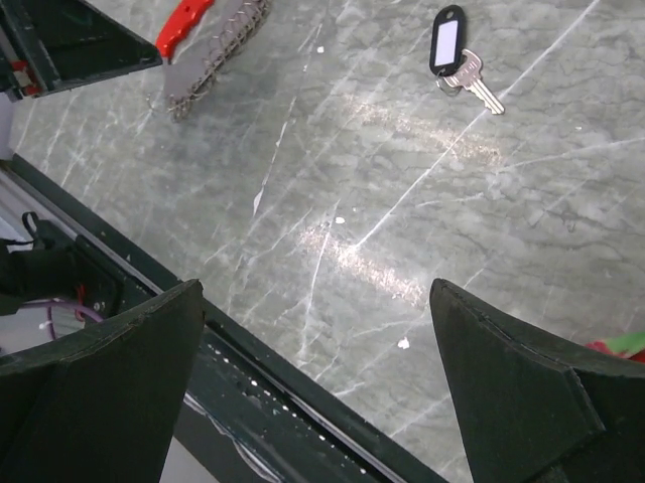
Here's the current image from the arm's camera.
Follow the gripper's pointing line: does it get within 47 millimeters of the key at (x=474, y=85)? Reply YES or NO. NO
